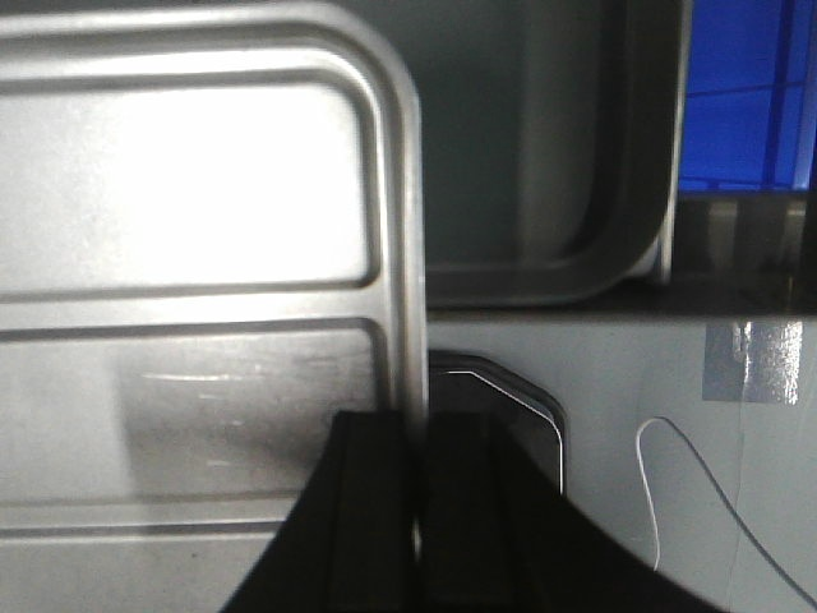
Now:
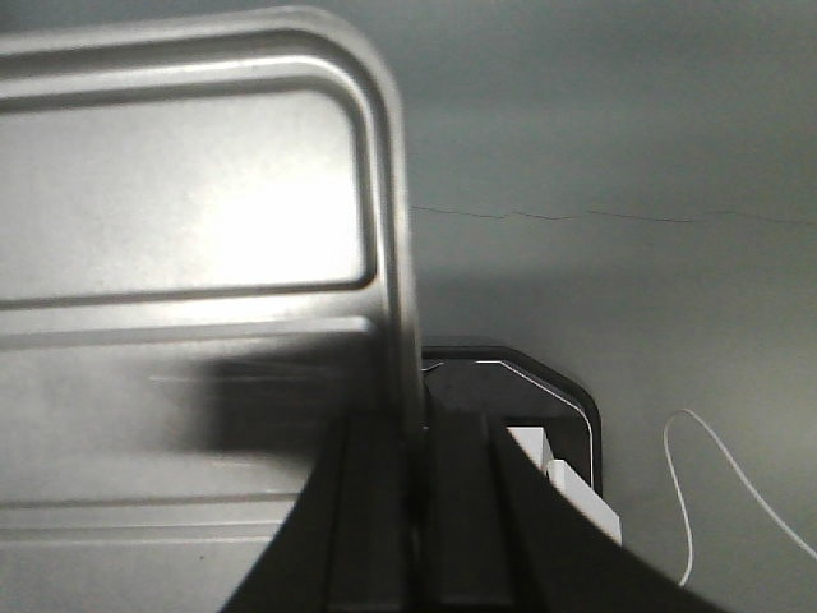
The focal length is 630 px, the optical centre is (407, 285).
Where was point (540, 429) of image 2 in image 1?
hidden
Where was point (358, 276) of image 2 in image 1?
moved
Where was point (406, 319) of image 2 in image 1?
moved
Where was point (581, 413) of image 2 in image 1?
[550, 421]
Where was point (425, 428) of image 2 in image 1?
on the gripper
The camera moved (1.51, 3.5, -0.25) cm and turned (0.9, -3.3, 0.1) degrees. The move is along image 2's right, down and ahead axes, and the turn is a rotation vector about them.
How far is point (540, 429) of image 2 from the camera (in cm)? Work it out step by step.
Same point in image 1: hidden, so can't triangulate
Estimated depth ≈ 86.3 cm
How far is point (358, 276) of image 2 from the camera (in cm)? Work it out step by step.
Same point in image 1: it moved, so can't triangulate
Estimated depth ≈ 12.4 cm
